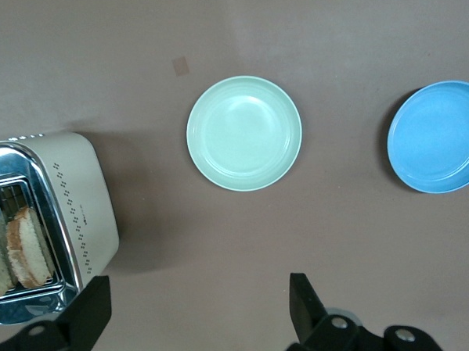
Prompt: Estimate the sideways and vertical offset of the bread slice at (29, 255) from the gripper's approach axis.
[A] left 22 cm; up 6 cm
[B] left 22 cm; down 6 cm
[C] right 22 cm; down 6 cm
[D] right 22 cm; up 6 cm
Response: [B]

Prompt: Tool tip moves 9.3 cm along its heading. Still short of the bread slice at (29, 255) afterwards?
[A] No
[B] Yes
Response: [B]

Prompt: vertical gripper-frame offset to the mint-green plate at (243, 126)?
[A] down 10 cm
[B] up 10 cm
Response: [B]

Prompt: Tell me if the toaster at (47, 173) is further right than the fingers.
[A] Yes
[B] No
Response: [B]

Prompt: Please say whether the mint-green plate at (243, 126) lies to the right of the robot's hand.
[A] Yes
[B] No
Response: [A]

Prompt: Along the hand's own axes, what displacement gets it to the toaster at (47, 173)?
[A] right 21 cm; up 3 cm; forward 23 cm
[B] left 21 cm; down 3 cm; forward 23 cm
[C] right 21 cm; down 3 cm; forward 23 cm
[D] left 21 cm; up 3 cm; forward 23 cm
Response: [D]

